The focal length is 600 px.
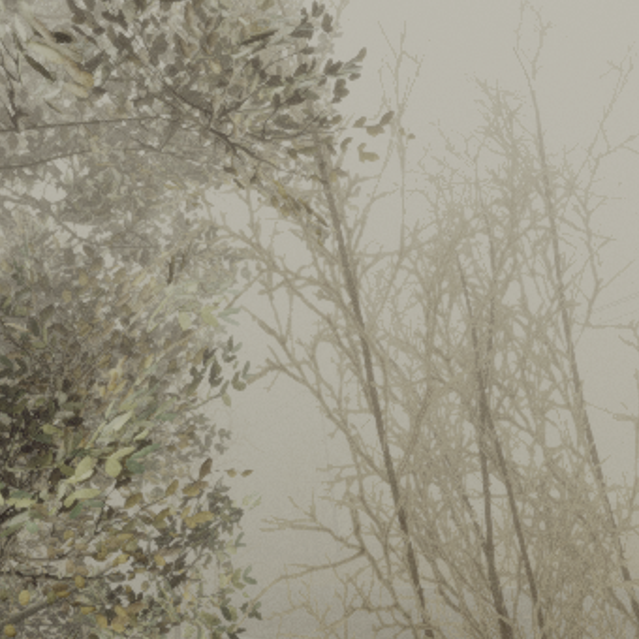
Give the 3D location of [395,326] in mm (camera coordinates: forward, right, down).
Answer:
(11041, 1488, 45)

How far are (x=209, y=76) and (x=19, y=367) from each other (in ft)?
10.4

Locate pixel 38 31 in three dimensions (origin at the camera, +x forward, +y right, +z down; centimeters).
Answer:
(318, -138, -149)

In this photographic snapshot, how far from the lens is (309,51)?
13.7ft

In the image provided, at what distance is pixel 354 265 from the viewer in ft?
23.4

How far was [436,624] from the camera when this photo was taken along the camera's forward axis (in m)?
6.83

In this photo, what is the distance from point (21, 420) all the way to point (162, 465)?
19.5 feet

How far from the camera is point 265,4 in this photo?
3.51m

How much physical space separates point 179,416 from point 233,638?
11.5ft

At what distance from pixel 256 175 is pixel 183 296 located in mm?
1258

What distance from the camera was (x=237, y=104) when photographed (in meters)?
4.35

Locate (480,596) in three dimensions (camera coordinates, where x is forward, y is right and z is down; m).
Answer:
(7.38, 1.98, 3.21)

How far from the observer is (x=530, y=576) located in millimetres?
7369

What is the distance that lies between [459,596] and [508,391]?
8.27 feet

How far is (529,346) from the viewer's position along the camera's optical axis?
8.20 m

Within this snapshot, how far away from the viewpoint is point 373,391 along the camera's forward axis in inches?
273

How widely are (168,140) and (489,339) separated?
501 centimetres
